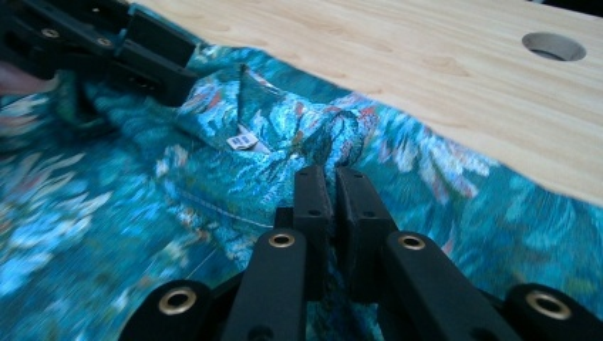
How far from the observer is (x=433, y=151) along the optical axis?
16.9cm

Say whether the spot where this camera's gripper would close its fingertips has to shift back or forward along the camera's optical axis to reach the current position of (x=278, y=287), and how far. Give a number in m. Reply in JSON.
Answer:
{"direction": "back", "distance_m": 0.057}

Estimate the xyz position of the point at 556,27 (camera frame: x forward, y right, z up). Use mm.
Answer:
(293, 244, 136)

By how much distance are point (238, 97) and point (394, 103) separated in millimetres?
114

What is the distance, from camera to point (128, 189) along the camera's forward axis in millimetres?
180

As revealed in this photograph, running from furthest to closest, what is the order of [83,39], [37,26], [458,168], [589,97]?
1. [589,97]
2. [458,168]
3. [83,39]
4. [37,26]

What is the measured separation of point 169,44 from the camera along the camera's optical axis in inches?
7.87

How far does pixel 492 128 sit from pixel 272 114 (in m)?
0.150

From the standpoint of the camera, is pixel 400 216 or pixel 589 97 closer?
pixel 400 216

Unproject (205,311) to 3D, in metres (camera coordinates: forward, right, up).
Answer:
(0.054, -0.017, -0.025)

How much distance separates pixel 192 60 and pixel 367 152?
0.534 ft

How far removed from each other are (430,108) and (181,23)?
255 mm

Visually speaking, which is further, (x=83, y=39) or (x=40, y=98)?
(x=40, y=98)

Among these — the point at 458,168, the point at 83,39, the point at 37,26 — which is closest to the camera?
the point at 37,26

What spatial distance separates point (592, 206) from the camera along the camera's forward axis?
13.7cm

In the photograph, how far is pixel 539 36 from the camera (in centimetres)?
28.7

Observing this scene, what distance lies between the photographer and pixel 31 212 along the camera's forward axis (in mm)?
173

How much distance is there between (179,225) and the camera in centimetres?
16.5

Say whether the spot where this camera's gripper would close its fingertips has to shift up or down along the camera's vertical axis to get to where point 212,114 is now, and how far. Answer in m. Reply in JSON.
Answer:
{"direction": "up", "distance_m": 0.041}

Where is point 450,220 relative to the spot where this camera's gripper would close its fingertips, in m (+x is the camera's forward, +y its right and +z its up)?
(0.037, 0.063, -0.018)

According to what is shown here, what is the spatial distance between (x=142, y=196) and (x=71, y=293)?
0.057m

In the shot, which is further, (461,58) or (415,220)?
(461,58)

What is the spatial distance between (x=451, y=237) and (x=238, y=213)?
0.101 meters

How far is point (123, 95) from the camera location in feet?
0.683

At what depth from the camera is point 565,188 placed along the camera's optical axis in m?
0.178

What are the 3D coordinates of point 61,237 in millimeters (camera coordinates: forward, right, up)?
(162, -126, -36)

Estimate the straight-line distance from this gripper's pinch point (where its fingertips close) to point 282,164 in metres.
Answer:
0.045
